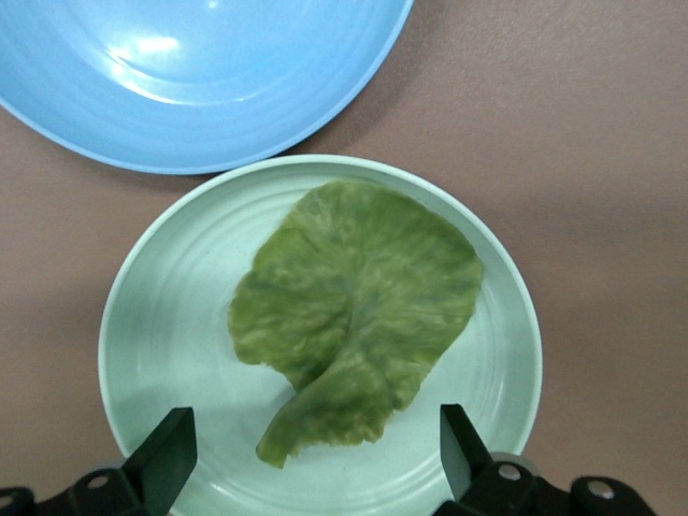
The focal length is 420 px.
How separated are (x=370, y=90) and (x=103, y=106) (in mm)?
116

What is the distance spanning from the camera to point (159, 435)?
0.413 feet

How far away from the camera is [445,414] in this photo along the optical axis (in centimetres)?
13.9

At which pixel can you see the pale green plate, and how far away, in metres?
(140, 321), 0.191 metres

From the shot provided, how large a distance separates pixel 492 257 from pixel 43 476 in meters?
0.268

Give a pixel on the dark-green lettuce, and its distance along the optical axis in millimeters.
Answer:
[361, 312], 195 millimeters

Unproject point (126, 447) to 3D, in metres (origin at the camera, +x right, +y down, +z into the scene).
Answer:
(-0.102, 0.087, 0.190)

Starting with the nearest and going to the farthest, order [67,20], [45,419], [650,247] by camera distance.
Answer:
[67,20] < [650,247] < [45,419]

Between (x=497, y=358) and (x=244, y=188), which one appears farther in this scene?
(x=497, y=358)

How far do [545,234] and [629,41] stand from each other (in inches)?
3.56

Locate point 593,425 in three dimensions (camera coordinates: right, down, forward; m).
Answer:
(0.133, 0.089, 0.221)

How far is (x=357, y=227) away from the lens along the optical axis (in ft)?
0.611

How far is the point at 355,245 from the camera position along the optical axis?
0.189m

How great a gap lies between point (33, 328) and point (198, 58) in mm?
160

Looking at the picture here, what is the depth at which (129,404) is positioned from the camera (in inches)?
7.61

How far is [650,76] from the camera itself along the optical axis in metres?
0.184

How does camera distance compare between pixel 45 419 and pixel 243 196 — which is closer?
pixel 243 196

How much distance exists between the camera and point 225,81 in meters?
0.180

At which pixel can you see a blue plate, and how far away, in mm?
(194,76), 180 mm

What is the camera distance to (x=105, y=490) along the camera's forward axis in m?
0.100
